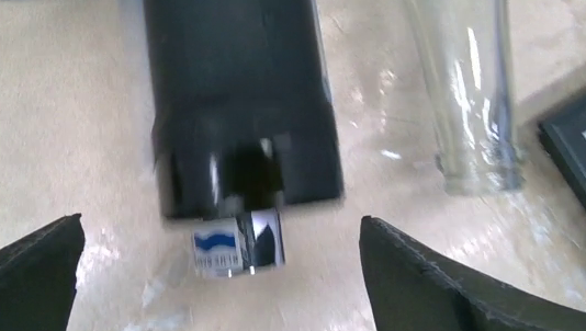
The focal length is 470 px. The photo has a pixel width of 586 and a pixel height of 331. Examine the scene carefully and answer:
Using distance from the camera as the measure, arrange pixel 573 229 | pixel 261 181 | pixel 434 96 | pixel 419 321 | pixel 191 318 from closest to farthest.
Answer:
pixel 261 181 → pixel 419 321 → pixel 434 96 → pixel 191 318 → pixel 573 229

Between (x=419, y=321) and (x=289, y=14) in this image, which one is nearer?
(x=289, y=14)

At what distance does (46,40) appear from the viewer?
0.213 metres

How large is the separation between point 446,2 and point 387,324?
122 millimetres

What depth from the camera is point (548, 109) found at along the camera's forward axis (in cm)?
24.0

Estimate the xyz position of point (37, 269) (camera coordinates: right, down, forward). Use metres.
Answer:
(-0.062, 0.025, 0.109)

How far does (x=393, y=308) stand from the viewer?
12.1 centimetres

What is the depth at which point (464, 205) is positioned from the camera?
0.761 ft

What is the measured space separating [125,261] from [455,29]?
0.559 feet

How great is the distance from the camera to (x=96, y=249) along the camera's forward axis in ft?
0.689

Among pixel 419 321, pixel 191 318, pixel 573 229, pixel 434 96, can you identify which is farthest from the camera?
pixel 573 229

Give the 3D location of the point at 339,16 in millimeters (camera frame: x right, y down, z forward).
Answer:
(22, -72, 231)

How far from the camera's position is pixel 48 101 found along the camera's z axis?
0.211 meters

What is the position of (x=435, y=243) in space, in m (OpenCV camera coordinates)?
(0.066, 0.037, 0.229)

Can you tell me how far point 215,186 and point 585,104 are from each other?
0.212 m

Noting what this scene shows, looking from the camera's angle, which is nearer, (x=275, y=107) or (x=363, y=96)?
(x=275, y=107)

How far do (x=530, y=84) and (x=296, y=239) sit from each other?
13.7 cm

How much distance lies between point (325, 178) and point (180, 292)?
16.7cm

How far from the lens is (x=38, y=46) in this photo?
21.2 cm

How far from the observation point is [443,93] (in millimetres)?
187

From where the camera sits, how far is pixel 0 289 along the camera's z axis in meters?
0.092

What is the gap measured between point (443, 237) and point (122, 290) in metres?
0.151
